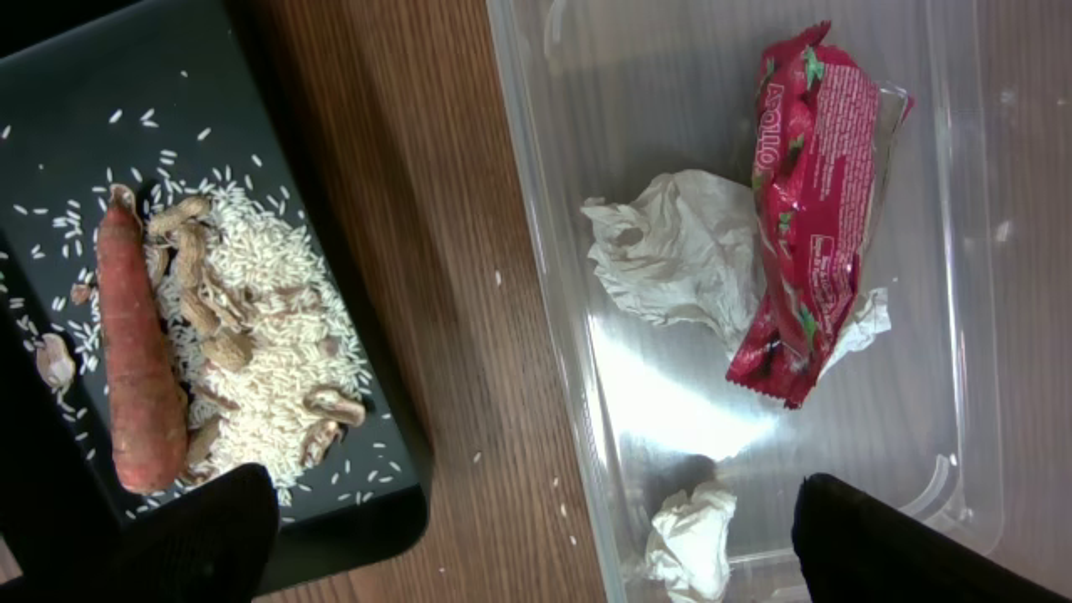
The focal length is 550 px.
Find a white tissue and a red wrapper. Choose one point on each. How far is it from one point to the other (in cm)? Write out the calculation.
White tissue: at (687, 561), depth ~ 24.0 cm
Red wrapper: at (821, 109), depth ~ 19.3 cm
Gap in the image plane ~ 18.7 cm
Depth gap = 24.0 - 19.3 = 4.7 cm
Distance = sqrt(gap in the image plane**2 + depth gap**2) = sqrt(18.7**2 + 4.7**2) = 19.3 cm
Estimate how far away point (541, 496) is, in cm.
27.1
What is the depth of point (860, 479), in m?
0.263
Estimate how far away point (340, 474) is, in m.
0.269
